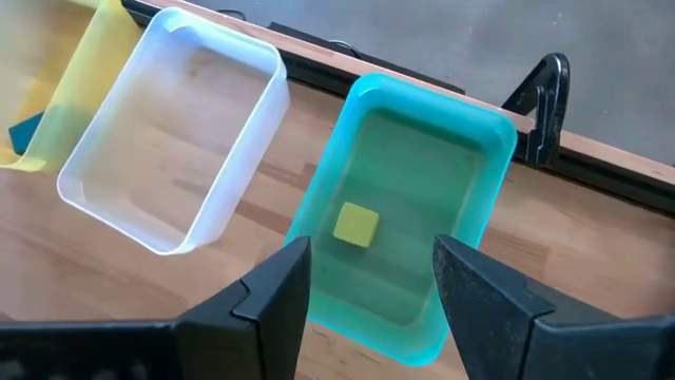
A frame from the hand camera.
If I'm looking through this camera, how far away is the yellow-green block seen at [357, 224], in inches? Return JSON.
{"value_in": 11.0}
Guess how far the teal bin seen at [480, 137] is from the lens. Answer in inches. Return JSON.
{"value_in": 11.4}
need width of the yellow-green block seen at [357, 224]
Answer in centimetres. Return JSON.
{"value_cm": 3.2}
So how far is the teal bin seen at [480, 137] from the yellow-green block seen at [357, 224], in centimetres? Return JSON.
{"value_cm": 12.8}
